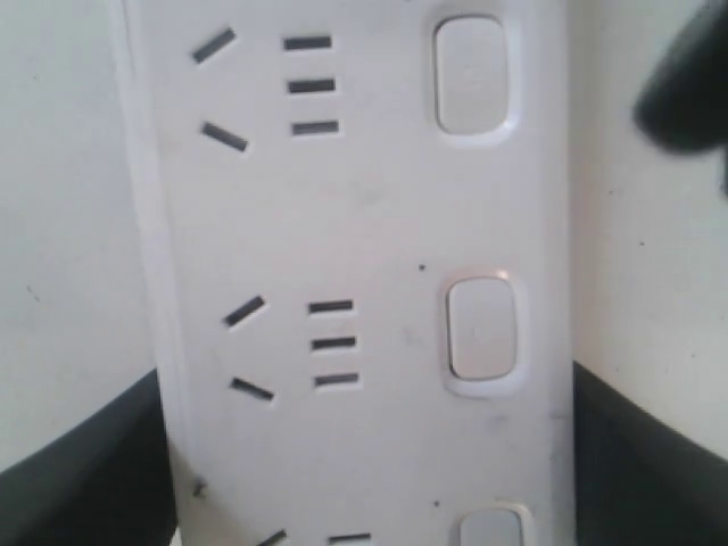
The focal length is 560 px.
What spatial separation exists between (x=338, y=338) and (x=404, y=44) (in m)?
0.045

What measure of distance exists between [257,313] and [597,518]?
0.215 feet

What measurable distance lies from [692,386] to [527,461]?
0.188 feet

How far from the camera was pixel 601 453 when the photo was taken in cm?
9.2

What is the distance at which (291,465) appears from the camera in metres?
0.091

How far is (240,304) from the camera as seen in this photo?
85 millimetres

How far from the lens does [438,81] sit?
83 millimetres

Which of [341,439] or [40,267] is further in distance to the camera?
[40,267]

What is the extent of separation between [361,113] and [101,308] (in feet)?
0.250

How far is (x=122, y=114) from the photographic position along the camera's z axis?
116 millimetres

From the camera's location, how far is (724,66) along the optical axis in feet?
0.380

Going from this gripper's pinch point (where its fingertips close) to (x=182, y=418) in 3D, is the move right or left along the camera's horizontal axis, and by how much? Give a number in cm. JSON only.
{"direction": "left", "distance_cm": 3.0}

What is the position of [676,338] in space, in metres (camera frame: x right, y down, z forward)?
(0.069, 0.020, 0.124)

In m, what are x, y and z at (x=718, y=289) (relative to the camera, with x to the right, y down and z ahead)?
(0.077, 0.009, 0.123)

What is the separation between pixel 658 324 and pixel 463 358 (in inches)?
2.37

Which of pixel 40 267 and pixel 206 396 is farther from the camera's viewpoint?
pixel 40 267

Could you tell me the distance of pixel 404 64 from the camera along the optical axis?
81 millimetres

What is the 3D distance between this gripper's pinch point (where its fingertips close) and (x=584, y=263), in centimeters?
5.4

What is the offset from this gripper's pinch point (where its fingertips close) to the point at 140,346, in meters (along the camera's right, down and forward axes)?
(-0.050, -0.010, 0.004)

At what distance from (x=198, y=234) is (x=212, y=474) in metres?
0.039

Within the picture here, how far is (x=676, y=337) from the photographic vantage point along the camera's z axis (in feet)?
0.408

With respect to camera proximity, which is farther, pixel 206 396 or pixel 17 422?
pixel 17 422

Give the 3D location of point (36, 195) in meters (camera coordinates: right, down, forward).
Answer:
(-0.068, -0.011, 0.118)

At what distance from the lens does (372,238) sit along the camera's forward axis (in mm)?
85
